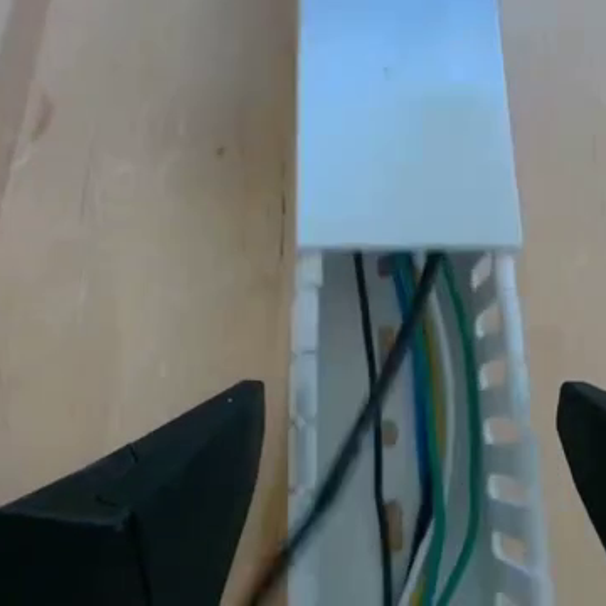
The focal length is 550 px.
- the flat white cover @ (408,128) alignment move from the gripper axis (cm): right: 0.4, up: 5.1
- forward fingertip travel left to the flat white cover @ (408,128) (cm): 3.7
